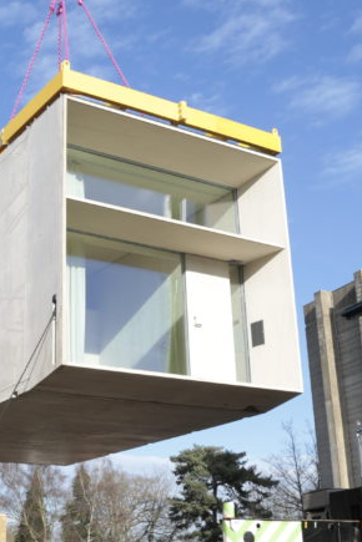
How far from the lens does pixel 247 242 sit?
11.2m

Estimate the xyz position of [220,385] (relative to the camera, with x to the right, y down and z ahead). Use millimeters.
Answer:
(469, 1378, 10524)

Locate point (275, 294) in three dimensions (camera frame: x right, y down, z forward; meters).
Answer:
(1.23, 0.31, 11.40)

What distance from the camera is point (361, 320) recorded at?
116 ft

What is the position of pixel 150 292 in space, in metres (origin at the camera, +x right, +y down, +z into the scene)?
(-0.39, 0.27, 11.09)

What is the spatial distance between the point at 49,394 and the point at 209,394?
202 cm

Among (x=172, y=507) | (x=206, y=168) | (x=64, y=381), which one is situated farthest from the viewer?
(x=172, y=507)

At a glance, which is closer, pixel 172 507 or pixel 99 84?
pixel 99 84

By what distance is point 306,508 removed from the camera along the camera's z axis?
42.9 ft

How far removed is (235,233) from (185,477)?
40.2m

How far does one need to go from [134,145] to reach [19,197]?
5.31ft

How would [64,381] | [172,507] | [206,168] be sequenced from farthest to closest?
[172,507] > [206,168] > [64,381]

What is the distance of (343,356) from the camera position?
3627cm

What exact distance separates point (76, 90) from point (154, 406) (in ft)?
13.7

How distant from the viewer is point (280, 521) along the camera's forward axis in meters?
10.3

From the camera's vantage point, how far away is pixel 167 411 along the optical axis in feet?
38.3

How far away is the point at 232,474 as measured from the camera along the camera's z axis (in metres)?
49.7

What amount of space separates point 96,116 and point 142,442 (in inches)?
224

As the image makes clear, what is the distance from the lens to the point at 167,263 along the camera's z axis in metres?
11.4

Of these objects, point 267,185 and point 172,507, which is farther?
point 172,507

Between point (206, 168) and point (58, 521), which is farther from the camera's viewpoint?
point (58, 521)

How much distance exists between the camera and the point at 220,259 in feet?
38.7

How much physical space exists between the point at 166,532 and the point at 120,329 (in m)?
54.6
